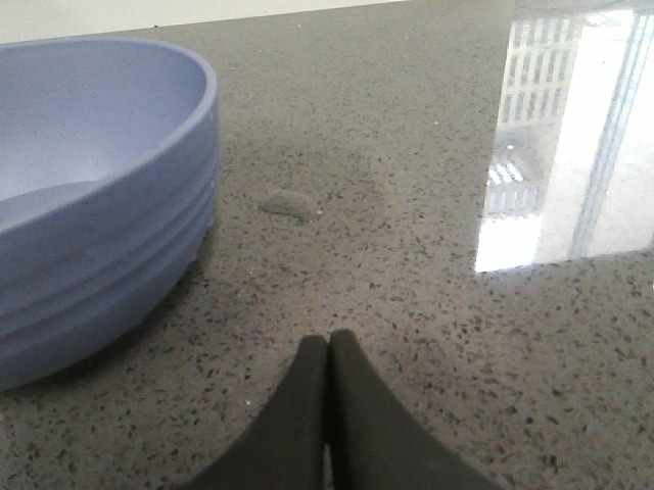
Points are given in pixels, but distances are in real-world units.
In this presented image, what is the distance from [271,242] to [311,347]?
4.22 inches

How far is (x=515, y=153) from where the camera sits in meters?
0.253

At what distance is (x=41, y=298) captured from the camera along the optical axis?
109 millimetres

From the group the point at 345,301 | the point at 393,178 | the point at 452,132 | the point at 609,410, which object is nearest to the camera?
the point at 609,410

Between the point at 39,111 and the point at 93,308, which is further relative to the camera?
the point at 39,111

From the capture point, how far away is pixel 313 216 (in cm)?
22.0

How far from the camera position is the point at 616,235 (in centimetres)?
19.8

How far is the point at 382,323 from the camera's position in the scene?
16.8cm

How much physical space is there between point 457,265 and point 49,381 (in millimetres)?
143

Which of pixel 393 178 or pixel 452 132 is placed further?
pixel 452 132

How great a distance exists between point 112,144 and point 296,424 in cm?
18.0

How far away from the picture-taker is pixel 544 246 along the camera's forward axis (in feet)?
0.638

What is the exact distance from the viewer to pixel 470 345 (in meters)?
0.159

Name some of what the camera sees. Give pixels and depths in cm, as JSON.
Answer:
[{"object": "grey speckled worktop", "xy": [428, 256], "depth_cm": 19.4}, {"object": "light blue ribbed bowl", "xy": [93, 193], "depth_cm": 10.4}]

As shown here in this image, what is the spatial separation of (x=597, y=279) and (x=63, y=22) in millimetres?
521

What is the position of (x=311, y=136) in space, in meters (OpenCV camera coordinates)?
(-0.011, -0.056, 0.284)

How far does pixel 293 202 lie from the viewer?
230mm

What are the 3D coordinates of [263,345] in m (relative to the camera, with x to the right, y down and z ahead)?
(-0.022, 0.036, 0.163)
